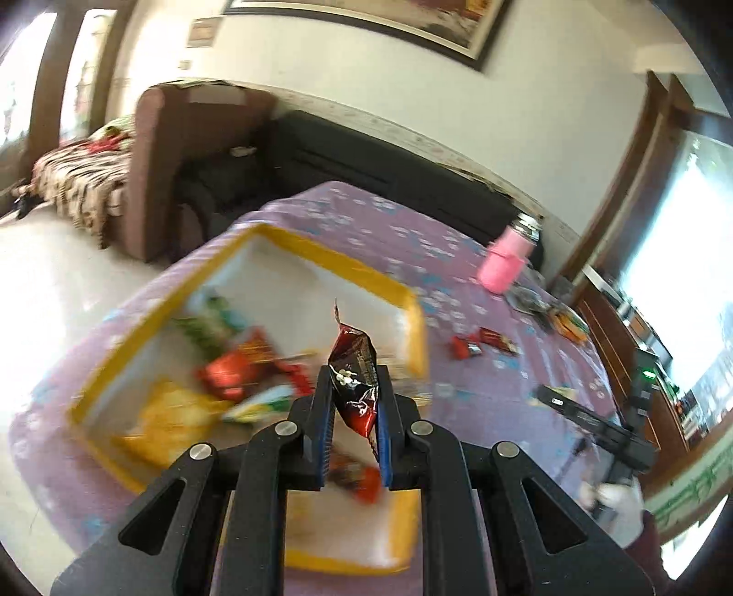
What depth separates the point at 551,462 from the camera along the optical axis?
26.4 cm

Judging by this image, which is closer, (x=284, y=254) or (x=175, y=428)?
(x=175, y=428)

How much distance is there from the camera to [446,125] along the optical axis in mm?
1444

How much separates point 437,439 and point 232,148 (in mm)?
1712

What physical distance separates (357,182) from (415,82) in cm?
77.9

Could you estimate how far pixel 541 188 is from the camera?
4.872 feet

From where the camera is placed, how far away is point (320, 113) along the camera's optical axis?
154.0cm

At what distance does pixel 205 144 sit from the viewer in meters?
1.127

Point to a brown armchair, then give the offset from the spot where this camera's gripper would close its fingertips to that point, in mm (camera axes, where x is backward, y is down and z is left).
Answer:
(152, 151), offset (-712, -667, 846)

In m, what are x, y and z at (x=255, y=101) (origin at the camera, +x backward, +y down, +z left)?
(-1.280, -1.169, 0.571)

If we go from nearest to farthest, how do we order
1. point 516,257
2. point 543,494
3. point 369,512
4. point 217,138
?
point 543,494 → point 369,512 → point 516,257 → point 217,138

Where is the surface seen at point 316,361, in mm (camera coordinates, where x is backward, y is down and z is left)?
(-255, 55, 34)

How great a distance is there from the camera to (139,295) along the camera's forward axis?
23.2cm

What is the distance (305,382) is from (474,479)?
0.184 meters

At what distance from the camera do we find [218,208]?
1133mm

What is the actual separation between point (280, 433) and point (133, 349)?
169 millimetres

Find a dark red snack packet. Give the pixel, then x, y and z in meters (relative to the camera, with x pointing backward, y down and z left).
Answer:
[355,381], at (-0.110, 0.032, -0.001)

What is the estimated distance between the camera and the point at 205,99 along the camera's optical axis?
91.5 cm

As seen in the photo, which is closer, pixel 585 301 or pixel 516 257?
pixel 516 257

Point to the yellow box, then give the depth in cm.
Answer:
[320,256], 36.1 cm

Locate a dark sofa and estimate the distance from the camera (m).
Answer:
(389, 169), 1.478 m
